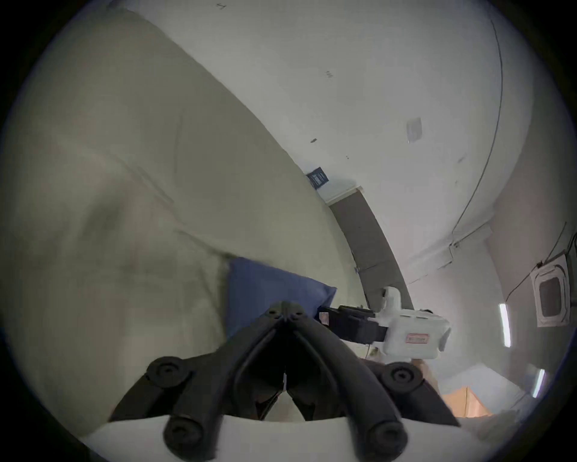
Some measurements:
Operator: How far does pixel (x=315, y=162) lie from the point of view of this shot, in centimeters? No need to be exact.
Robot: Approximately 113 centimeters.
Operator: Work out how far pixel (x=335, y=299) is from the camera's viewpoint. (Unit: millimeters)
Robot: Approximately 524 millimeters.
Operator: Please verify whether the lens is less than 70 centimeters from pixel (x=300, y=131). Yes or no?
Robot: No.
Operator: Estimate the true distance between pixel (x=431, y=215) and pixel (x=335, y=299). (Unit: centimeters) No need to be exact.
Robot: Approximately 285 centimeters.
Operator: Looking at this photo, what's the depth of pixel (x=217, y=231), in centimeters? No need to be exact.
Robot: Approximately 21 centimeters.
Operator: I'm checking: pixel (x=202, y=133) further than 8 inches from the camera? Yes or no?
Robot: Yes.
